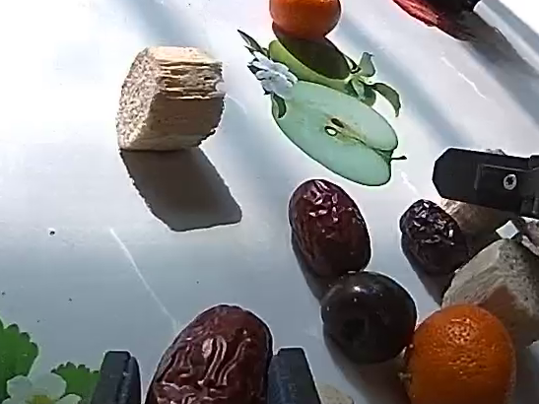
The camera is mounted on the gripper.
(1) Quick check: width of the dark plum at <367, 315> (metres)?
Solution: 0.026 metres.
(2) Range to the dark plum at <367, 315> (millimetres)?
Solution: 154 millimetres.
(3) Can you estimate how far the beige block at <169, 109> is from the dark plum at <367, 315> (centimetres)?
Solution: 7.9 centimetres.
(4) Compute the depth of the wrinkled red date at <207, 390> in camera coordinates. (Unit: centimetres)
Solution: 11.4 centimetres.
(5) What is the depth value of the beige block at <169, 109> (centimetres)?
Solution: 17.0 centimetres.
